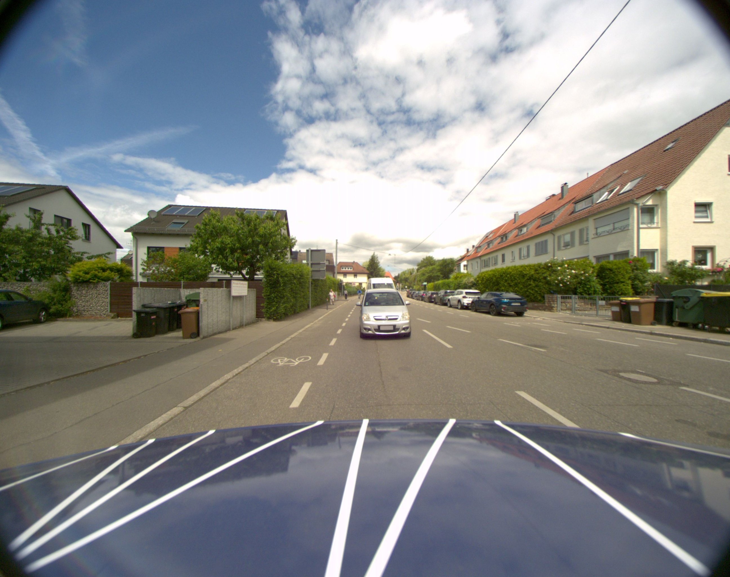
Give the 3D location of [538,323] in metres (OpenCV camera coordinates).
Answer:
(8.63, 1.63, 12.84)

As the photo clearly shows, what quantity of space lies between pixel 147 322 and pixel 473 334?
1097cm

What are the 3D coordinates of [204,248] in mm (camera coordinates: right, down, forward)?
(-8116, -2135, 12877)

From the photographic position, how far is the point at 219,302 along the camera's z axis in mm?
9173

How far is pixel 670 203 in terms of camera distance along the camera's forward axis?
53.4 feet

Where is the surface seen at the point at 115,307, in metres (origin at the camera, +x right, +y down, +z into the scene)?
(-12.56, 0.79, 12.82)

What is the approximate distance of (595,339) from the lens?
8.83 meters

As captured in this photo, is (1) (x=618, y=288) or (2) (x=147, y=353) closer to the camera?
(2) (x=147, y=353)

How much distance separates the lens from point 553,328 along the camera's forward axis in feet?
36.7

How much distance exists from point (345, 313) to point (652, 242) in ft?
68.0

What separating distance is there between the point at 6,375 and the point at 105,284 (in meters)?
10.0

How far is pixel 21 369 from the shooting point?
5.38 metres

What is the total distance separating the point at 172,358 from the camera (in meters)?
6.39

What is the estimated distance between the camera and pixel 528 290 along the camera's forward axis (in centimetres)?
1823

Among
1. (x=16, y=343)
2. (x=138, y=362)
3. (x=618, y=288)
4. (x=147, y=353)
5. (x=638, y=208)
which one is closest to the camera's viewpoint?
(x=138, y=362)

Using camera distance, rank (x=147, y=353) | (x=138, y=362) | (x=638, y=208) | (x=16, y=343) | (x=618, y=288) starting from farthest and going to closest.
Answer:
(x=638, y=208)
(x=618, y=288)
(x=16, y=343)
(x=147, y=353)
(x=138, y=362)

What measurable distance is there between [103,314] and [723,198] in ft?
120

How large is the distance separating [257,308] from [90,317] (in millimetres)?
8364

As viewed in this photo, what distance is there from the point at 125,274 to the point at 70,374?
38.8ft

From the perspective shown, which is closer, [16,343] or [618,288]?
[16,343]

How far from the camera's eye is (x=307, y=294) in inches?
692

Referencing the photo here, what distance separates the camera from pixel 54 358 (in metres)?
6.30
